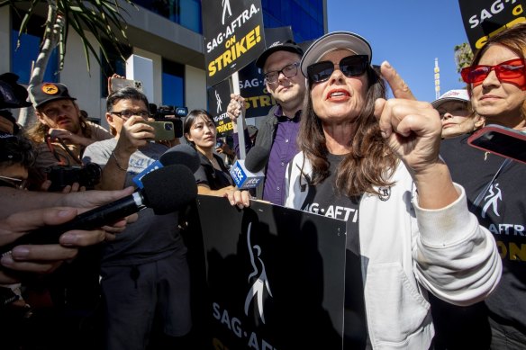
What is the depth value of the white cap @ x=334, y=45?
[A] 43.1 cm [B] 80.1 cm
[B]

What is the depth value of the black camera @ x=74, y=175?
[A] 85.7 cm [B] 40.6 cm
[A]

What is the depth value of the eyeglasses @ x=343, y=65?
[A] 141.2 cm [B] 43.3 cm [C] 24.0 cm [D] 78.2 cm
[D]

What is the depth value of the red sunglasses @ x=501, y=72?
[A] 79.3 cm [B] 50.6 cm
[A]

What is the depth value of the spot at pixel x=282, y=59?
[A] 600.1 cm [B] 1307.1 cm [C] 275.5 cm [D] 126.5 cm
[D]

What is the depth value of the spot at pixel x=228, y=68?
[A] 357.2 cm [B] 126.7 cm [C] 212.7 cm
[B]

